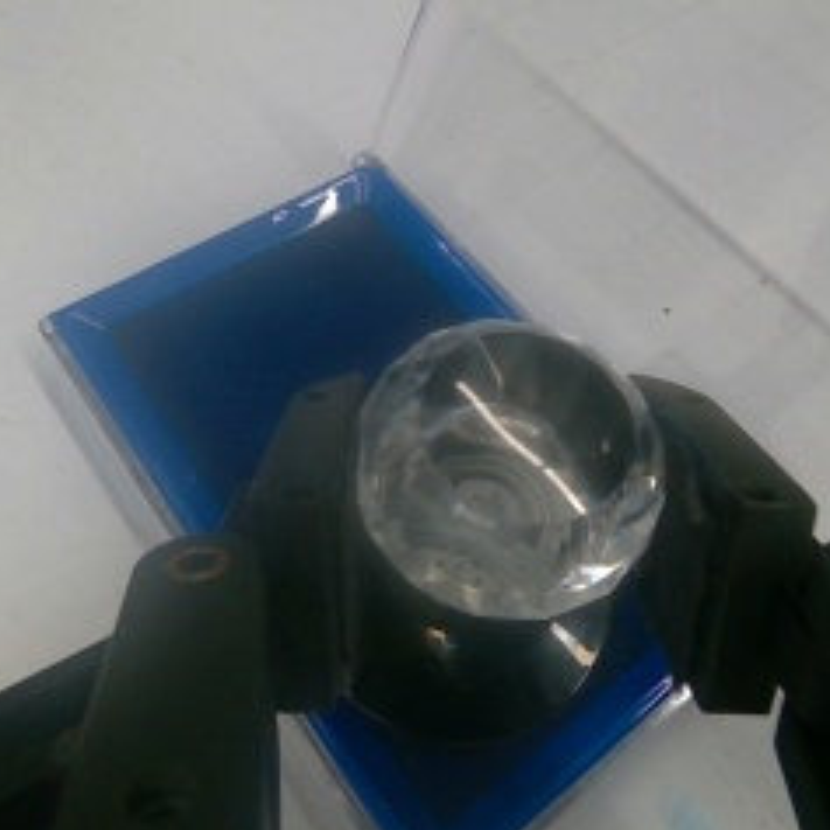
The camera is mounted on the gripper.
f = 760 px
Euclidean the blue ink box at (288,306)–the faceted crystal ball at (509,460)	94 mm
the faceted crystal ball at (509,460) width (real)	34 mm
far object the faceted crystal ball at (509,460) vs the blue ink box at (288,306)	The blue ink box
